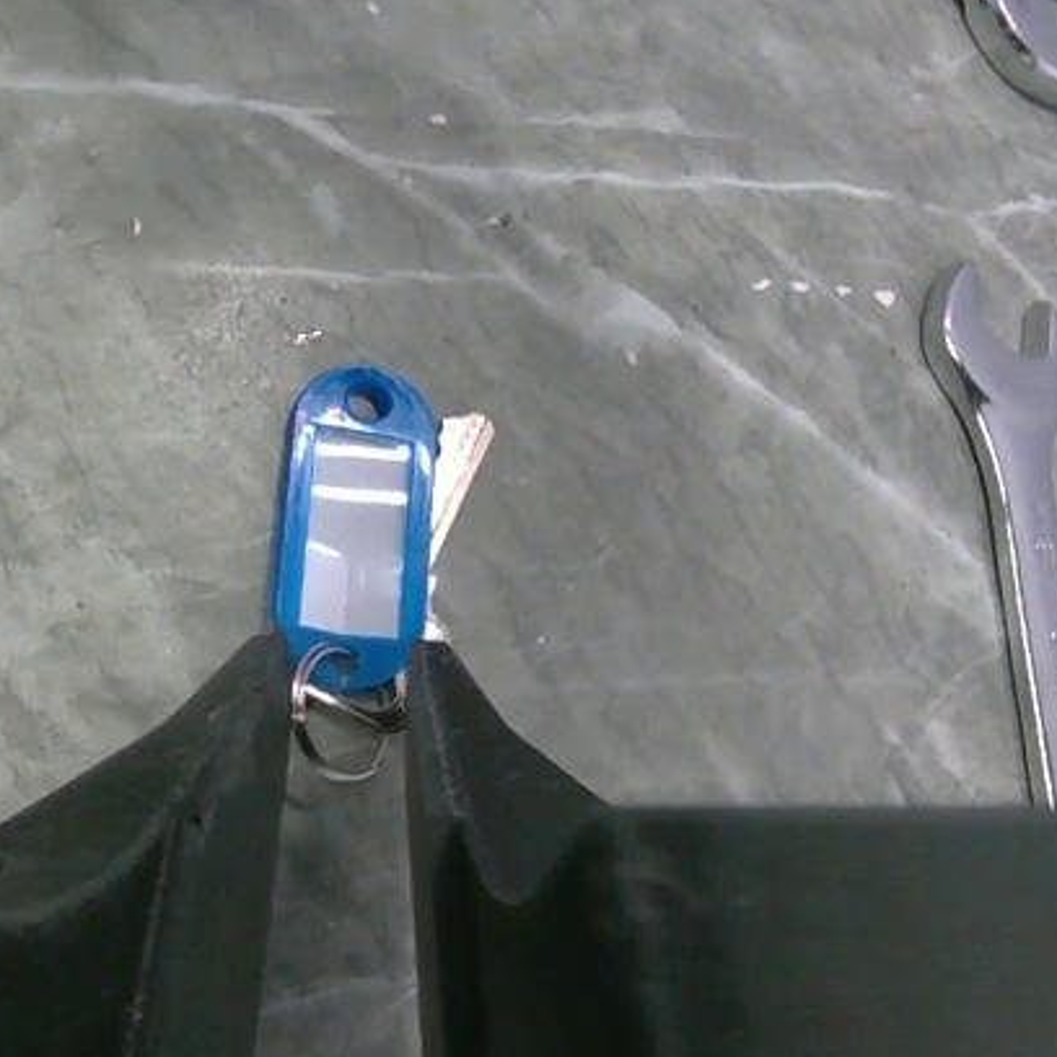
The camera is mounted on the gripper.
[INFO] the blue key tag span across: 2.1 centimeters
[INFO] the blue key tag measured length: 4.8 centimeters
